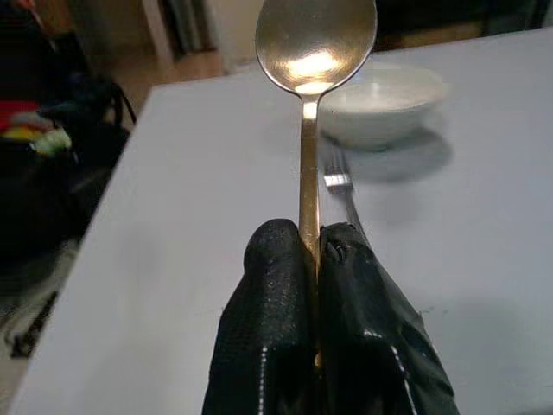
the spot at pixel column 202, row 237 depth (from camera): 30.7 centimetres
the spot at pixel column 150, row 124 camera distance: 53.3 centimetres
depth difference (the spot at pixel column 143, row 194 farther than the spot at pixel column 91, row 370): 16.1 centimetres
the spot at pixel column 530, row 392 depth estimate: 18.5 centimetres
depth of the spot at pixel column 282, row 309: 6.3 centimetres
